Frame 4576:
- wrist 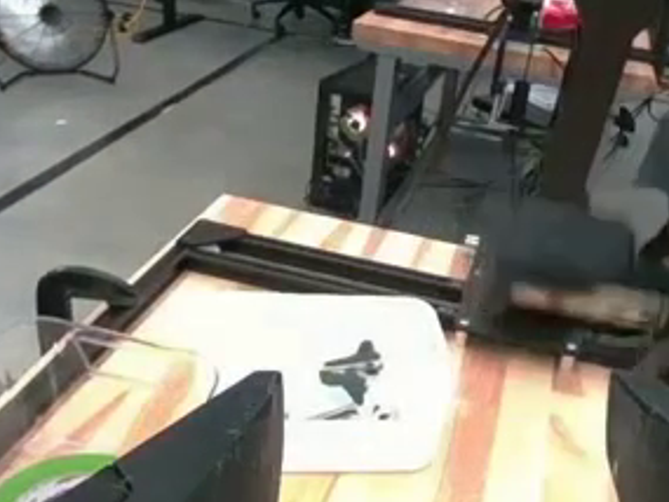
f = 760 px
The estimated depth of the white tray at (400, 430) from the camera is 22.6 inches.
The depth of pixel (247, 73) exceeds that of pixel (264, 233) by 132.2 inches.
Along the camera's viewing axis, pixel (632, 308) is 8.8 inches out.
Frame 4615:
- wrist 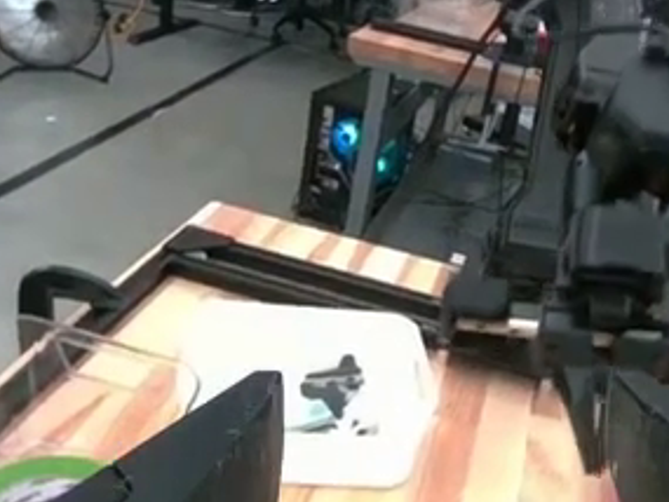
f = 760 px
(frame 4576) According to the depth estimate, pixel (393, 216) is 96.9 inches from the camera.
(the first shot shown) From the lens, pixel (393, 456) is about 23.1 inches away.
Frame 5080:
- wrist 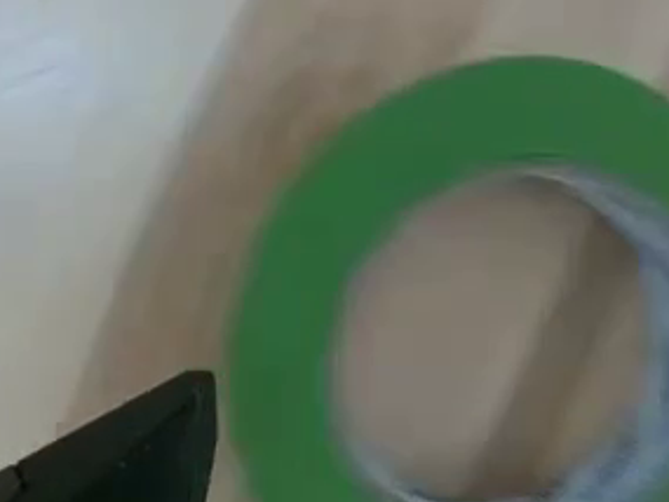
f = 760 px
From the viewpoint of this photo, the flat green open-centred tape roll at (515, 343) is 6.8 inches away.
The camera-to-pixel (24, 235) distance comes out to 6.5 inches.
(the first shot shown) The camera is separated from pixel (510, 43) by 75.5 inches.
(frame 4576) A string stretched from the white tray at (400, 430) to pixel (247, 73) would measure 154.0 inches.
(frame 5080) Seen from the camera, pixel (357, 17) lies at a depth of 6.6 inches.
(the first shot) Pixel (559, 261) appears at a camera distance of 8.6 inches.
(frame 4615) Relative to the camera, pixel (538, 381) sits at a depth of 29.6 inches.
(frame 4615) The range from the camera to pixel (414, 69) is 78.4 inches.
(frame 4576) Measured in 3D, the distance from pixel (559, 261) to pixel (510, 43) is 71.7 inches.
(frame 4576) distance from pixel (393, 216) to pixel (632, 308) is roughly 88.3 inches
